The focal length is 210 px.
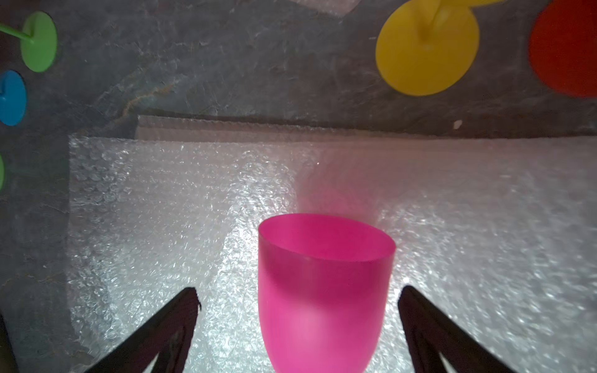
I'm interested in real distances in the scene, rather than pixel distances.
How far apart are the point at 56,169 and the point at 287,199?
34.9cm

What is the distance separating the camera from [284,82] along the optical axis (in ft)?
0.678

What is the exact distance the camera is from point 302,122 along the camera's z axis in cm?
20.3

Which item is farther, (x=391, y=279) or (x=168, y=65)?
(x=168, y=65)

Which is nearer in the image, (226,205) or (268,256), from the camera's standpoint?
(268,256)

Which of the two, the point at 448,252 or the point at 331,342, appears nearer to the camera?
the point at 331,342

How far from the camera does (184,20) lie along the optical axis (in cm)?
23.4

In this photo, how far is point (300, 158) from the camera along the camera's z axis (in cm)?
17.9

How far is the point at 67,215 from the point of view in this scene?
0.291 meters

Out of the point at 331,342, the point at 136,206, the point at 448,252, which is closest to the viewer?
the point at 331,342

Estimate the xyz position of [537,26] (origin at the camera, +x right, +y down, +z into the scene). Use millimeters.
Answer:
(183, -110, 157)

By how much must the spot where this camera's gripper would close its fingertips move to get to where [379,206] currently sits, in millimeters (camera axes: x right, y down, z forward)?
(67, -33, 70)

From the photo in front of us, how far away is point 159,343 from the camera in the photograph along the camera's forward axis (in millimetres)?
70

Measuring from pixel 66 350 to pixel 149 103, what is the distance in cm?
35.3

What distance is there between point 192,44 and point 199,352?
0.991 feet

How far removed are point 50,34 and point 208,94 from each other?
0.266 m

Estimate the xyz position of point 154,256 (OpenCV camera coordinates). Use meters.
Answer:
(-0.141, 0.070, 0.211)

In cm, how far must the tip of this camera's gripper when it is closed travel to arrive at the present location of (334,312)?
2.1

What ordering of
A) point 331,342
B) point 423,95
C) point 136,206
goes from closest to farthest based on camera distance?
point 331,342 < point 423,95 < point 136,206

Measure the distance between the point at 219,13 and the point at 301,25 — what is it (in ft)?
0.309

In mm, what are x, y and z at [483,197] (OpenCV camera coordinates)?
(132, 9, 145)

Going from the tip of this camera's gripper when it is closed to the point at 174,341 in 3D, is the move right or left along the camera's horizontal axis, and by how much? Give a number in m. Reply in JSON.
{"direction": "left", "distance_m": 0.048}

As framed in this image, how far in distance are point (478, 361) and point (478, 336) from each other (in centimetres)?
12.6

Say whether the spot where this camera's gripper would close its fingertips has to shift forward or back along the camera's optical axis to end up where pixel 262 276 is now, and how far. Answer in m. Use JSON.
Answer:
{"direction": "forward", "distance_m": 0.026}

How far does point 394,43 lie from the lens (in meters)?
0.180

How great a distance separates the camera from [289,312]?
0.106 m

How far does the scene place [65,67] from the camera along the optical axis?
283mm
